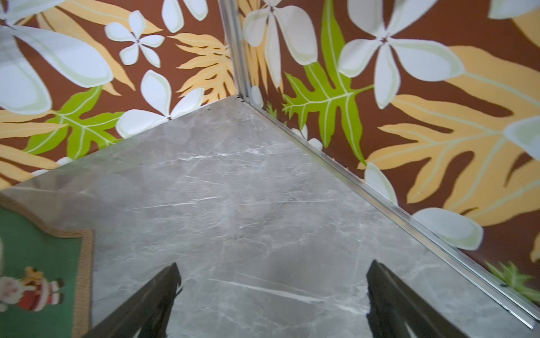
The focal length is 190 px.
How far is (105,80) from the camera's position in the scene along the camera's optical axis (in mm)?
399

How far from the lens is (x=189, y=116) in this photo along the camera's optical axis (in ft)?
1.60

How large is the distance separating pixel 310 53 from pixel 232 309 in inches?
14.38

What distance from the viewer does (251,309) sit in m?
0.21

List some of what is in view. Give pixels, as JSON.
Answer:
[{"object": "green printed panel", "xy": [37, 257]}]

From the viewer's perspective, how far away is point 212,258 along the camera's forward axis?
0.805 ft

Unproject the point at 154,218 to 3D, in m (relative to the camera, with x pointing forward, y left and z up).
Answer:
(0.294, 0.177, -0.072)

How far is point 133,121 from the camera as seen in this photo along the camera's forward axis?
1.538ft

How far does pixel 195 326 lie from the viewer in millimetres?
200

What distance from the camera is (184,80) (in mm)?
488

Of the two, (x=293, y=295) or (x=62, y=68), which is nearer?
(x=293, y=295)

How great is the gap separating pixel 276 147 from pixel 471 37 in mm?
275

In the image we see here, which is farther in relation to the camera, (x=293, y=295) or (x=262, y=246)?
(x=262, y=246)

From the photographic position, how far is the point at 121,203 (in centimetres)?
31.9

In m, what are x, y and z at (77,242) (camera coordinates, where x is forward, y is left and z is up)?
(0.269, 0.273, -0.098)

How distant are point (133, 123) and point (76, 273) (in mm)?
337

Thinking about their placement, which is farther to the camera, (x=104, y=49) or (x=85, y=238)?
(x=104, y=49)

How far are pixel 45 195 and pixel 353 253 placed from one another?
0.53 metres
